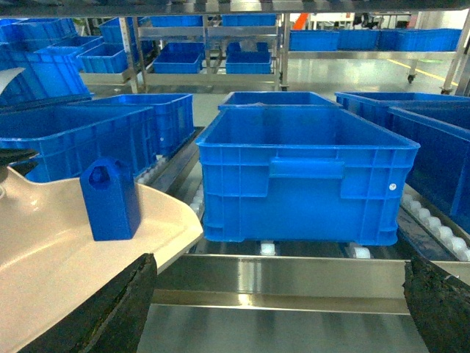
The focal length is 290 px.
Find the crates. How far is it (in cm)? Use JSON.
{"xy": [305, 173], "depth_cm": 40.6}
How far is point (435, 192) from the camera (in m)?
0.61
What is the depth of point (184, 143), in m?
1.06
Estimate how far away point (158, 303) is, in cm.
43.0
